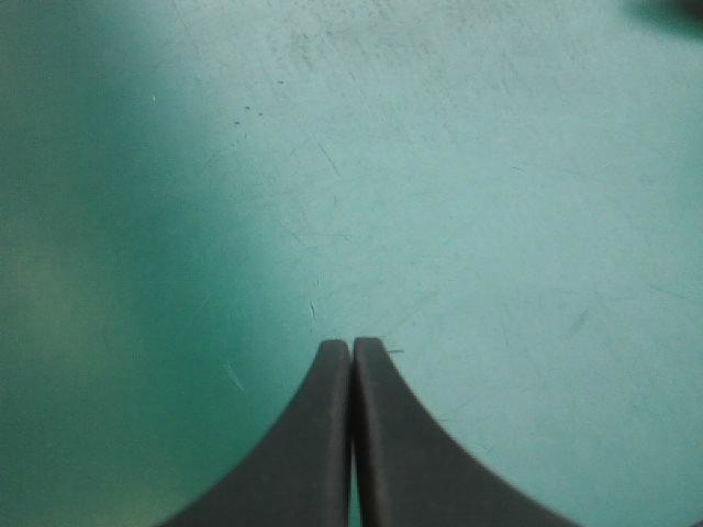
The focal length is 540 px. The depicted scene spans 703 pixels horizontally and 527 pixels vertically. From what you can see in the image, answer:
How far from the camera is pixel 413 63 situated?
367 mm

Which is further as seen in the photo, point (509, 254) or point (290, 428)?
point (509, 254)

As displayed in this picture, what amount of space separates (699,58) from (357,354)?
37.5cm

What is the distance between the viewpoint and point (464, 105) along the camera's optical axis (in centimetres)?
35.1

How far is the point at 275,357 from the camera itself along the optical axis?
0.935 ft

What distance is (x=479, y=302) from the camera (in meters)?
0.295

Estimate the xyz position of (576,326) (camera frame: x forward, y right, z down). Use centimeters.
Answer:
(28.9, 12.1, 4.8)

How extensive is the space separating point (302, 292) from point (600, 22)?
11.02 inches

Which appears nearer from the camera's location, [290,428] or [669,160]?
[290,428]

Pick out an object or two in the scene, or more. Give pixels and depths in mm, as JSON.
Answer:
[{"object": "teal-green cover", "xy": [494, 166], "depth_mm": 332}]

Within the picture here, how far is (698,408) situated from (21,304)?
35.7cm

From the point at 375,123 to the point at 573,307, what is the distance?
0.528ft

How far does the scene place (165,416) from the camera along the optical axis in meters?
0.275

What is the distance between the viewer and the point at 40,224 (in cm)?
32.5

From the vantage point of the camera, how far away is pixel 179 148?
344mm

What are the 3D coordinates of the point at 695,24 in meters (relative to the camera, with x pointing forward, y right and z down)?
(0.378, 0.240, -0.146)

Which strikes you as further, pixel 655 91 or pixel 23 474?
pixel 655 91

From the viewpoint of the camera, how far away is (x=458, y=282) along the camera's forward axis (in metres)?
0.300
